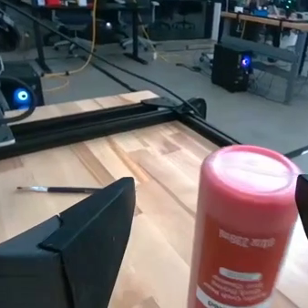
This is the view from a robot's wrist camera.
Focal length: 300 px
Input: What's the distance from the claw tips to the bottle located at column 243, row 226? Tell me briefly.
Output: 1.0 inches away.
